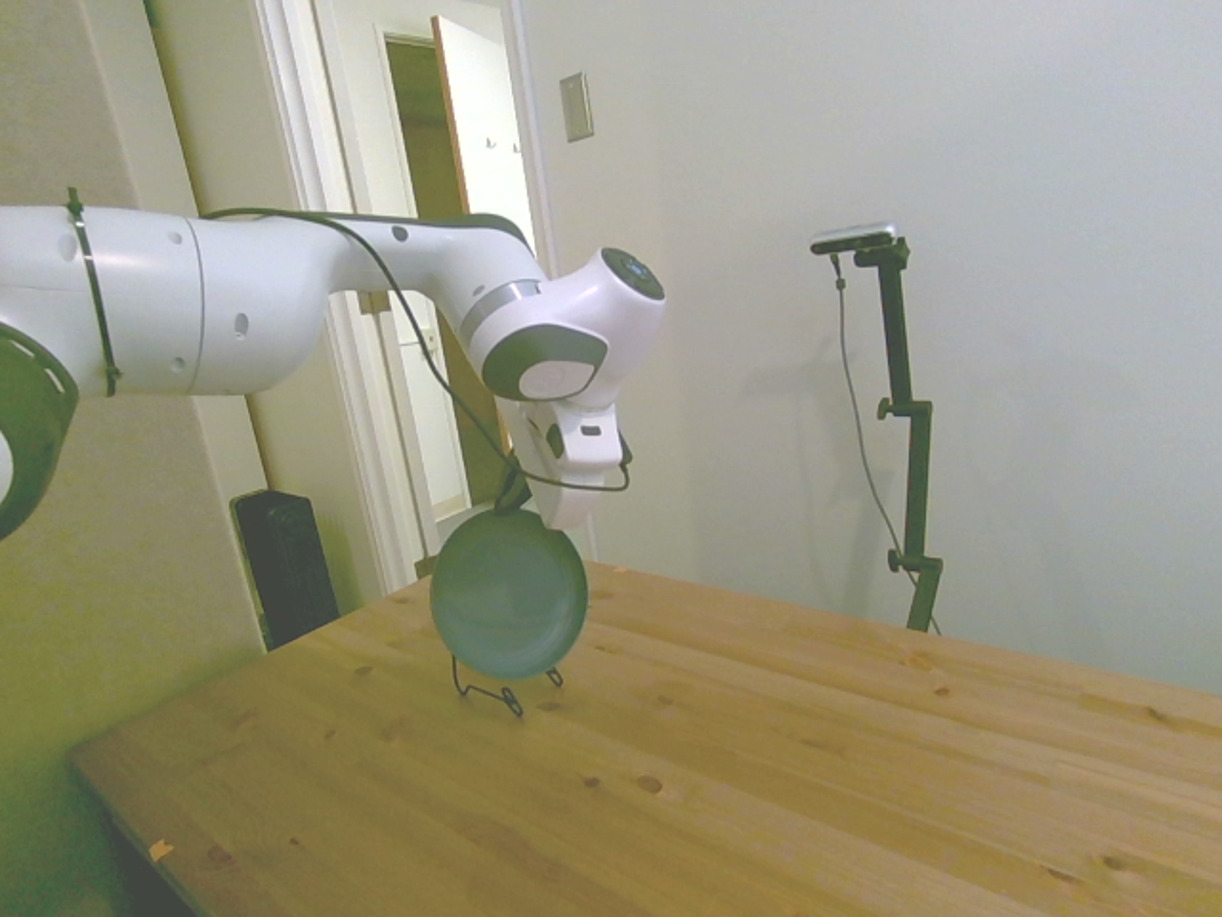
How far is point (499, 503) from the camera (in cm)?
85.4
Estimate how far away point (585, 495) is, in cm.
72.3
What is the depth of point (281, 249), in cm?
47.2
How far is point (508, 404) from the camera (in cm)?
81.7
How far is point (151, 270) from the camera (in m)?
0.41
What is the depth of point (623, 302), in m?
0.63
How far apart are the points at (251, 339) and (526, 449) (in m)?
0.36
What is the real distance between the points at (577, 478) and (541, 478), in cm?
5.9
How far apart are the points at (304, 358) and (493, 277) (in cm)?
18.2
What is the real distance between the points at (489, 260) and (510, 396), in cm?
11.5
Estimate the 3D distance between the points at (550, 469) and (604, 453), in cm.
6.6
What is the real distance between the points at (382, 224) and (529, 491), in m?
0.33
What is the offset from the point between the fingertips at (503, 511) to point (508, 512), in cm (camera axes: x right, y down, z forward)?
0.8, 0.1, -1.0
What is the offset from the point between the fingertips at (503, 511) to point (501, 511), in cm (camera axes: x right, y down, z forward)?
0.1, -0.1, -1.9
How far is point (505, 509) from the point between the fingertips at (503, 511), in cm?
2.3
